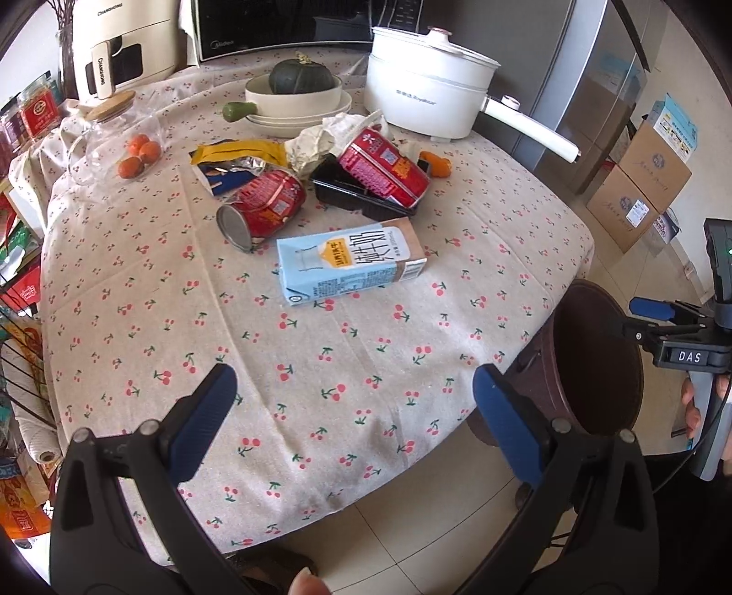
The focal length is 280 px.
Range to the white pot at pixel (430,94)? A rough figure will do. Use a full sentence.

From the lens, the white pot at pixel (430,94) is about 351 mm away.

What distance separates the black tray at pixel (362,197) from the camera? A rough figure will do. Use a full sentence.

The distance from the camera to the black tray at pixel (362,197) comes out to 261 mm.

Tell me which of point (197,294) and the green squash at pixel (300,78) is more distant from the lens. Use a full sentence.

From the camera's viewpoint, the farther of point (197,294) and the green squash at pixel (300,78) is the green squash at pixel (300,78).

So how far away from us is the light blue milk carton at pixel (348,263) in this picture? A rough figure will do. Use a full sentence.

In this image, the depth of the light blue milk carton at pixel (348,263) is roughly 219 mm.

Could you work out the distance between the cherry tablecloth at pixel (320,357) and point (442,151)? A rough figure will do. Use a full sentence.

distance from the cherry tablecloth at pixel (320,357) to point (442,151) is roughly 380 mm

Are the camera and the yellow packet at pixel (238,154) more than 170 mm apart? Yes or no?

yes

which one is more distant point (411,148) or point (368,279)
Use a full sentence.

Of the pair point (411,148) and point (368,279), the one farther out is point (411,148).

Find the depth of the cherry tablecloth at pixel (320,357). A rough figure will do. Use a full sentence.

The range from the camera to the cherry tablecloth at pixel (320,357) is 215 mm.

